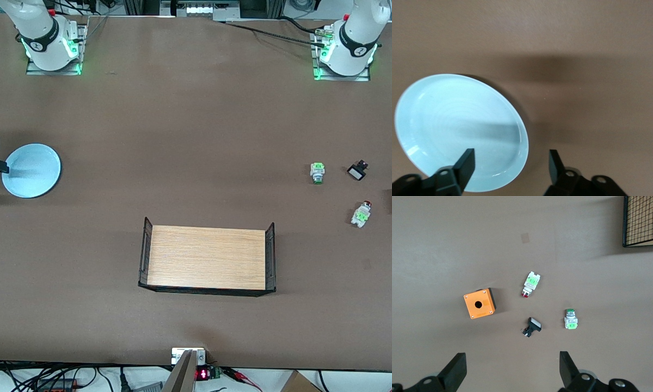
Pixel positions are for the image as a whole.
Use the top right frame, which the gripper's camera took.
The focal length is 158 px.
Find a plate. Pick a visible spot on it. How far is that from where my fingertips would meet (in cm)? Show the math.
Where the fingertips would meet: at (513, 156), depth: about 16.4 cm
Plate: at (453, 126), depth: about 22.5 cm
Forward = object depth - fingertip depth = 22.5 - 16.4 = 6.1 cm
Right of the fingertips: about -9.0 cm
Down from the fingertips: about -2.0 cm
Straight-line distance = sqrt(forward^2 + right^2 + down^2) = sqrt(6.1^2 + (-9.0)^2 + (-2.0)^2) = 11.1 cm
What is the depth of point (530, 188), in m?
0.250
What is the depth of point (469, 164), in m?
0.142
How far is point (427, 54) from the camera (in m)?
0.196
